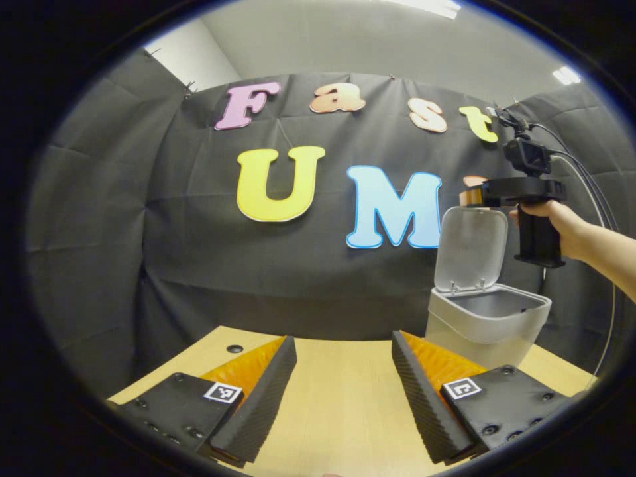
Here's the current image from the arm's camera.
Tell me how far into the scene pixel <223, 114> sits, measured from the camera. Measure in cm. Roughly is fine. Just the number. 78
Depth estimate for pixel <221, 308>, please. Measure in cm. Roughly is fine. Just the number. 75
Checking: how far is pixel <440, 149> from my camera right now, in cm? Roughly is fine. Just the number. 70
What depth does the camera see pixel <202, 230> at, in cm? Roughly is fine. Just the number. 75
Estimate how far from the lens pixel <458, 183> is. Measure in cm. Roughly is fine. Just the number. 69
